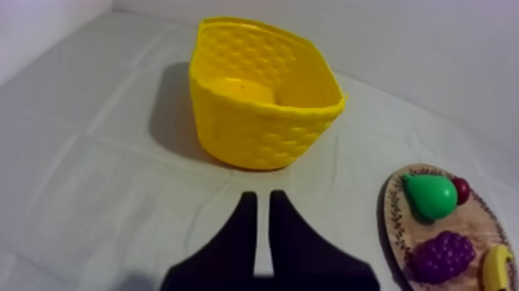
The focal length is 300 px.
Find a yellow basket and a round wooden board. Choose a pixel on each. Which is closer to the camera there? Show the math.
Yellow basket: at (244, 121), depth ~ 32.0 cm
Round wooden board: at (473, 221), depth ~ 43.6 cm
Depths: 32.0 < 43.6
Closer: yellow basket
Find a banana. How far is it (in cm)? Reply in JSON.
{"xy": [494, 264], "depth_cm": 33.2}
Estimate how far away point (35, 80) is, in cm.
41.3
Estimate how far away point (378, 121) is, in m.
0.61
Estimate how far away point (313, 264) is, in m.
0.07
